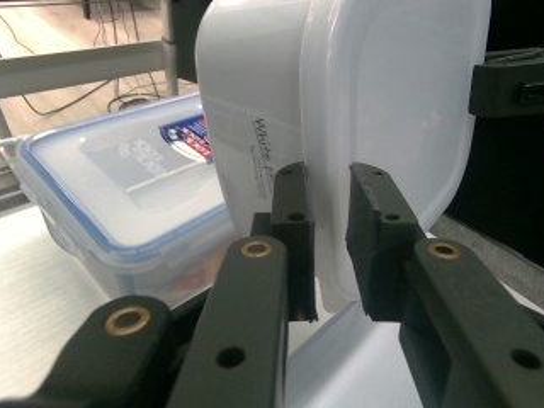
Input: how far is the blue-edged lid near (x=126, y=192) from the point at (x=109, y=118) in real life
Round it. Tell me briefly.
Output: Close to 3 inches.
Input: I'd like the distance from the camera to the blue-edged lid near (x=126, y=192). Round it. Tell me briefly.
Output: Around 8 inches.
Input: For the point at (x=191, y=288) and the point at (x=48, y=116), which is farther from the camera? Tell me briefly.
Output: The point at (x=48, y=116), I'd say.
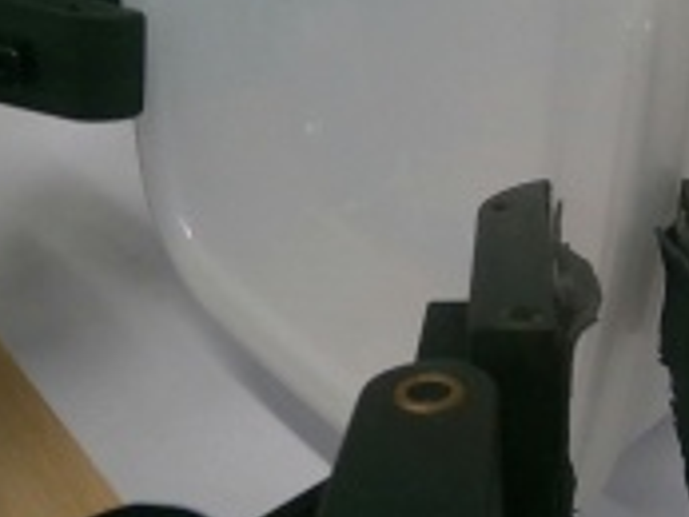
Input: how far is the point at (x=57, y=471) from the point at (x=396, y=85) in real life
Round it. Tell me briefly.
Output: Close to 7 inches.
Input: I'd like the distance from the camera to the point at (x=93, y=407). Round it. Tell me briefly.
Output: Around 10 inches.
Input: For the point at (x=61, y=153) and the point at (x=57, y=471), which is farther from the camera? Tell me briefly.
Output: The point at (x=61, y=153), I'd say.
